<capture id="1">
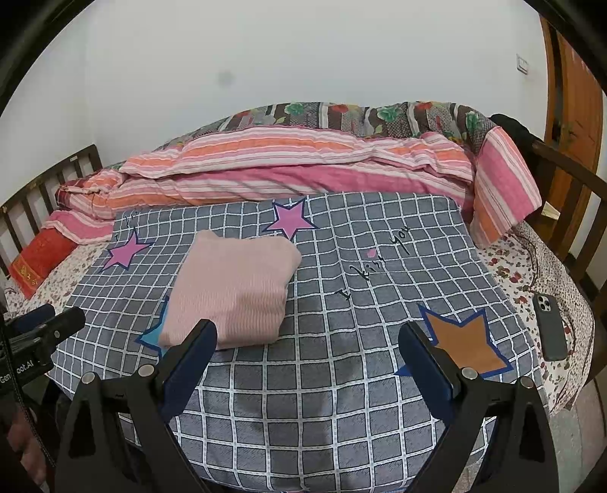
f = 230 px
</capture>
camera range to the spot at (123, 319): 325 millimetres.
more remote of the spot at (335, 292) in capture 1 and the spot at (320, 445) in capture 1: The spot at (335, 292) in capture 1.
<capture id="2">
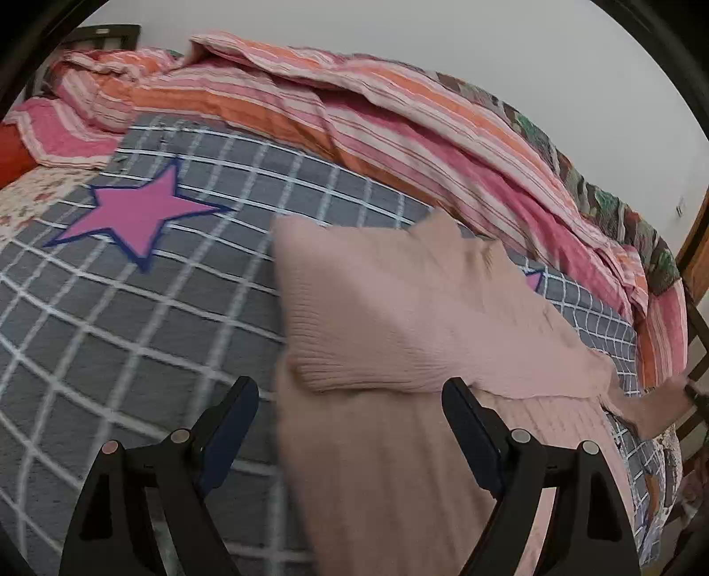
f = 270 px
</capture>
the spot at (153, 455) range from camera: 56 millimetres.
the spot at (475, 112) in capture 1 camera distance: 413 millimetres.
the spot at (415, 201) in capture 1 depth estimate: 500 millimetres.
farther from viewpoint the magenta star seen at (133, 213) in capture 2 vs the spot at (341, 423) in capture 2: The magenta star seen at (133, 213) in capture 2.
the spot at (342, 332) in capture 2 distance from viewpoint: 149 millimetres.
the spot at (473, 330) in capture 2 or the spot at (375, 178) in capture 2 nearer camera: The spot at (473, 330) in capture 2.
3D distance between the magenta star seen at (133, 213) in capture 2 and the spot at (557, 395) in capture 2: 428 millimetres.
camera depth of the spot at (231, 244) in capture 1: 441 millimetres.
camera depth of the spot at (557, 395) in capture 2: 197 millimetres.
